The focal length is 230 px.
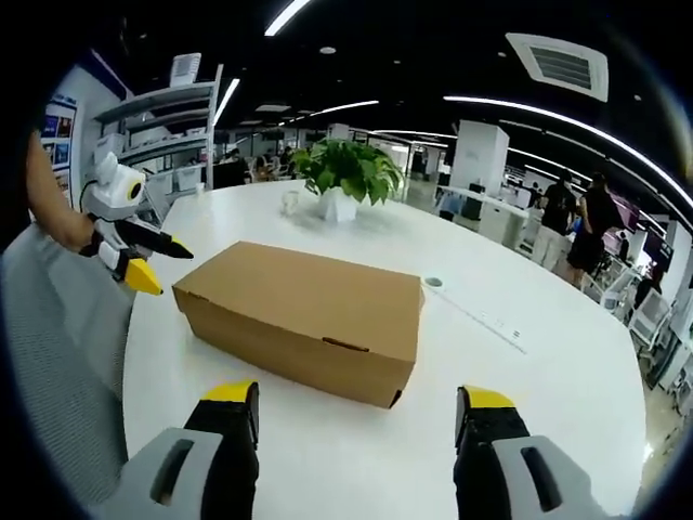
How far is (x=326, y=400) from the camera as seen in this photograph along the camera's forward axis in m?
0.228

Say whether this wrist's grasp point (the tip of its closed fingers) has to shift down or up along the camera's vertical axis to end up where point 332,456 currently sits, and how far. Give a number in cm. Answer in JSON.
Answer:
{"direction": "down", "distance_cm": 11.4}

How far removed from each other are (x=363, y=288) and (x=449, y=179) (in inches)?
218.80

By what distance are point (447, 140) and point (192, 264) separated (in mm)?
6308

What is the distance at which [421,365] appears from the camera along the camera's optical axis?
0.935ft

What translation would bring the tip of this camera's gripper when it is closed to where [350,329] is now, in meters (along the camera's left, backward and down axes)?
(0.016, -0.076, -0.010)

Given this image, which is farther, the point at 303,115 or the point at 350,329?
the point at 303,115

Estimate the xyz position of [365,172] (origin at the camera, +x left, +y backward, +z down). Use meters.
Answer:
(-0.028, -0.616, -0.312)

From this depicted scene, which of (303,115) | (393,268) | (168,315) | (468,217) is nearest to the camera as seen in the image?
(168,315)

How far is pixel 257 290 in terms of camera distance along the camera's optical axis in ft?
0.783

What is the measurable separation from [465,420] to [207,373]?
282mm

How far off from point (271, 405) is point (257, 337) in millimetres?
78

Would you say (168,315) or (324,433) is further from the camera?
(168,315)

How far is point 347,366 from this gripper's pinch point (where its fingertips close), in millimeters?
80

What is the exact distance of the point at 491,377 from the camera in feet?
0.871

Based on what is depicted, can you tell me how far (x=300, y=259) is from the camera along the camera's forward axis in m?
0.314

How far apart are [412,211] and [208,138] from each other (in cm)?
188.2

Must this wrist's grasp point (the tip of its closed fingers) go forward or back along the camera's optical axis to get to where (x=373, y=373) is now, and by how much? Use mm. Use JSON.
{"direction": "forward", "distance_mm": 69}

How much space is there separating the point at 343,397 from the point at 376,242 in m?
0.490

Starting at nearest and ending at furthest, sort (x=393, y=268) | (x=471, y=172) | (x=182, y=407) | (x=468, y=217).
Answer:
(x=182, y=407) < (x=393, y=268) < (x=468, y=217) < (x=471, y=172)

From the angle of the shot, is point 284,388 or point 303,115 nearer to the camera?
point 284,388

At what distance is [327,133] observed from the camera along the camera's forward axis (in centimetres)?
556.1

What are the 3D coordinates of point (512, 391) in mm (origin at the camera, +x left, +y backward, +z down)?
(-223, -241, 159)

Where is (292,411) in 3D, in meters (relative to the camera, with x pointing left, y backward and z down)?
(0.067, -0.210, 0.141)

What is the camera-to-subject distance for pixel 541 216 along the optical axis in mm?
1990

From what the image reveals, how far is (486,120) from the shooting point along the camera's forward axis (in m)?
3.734

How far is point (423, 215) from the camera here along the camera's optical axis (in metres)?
1.073
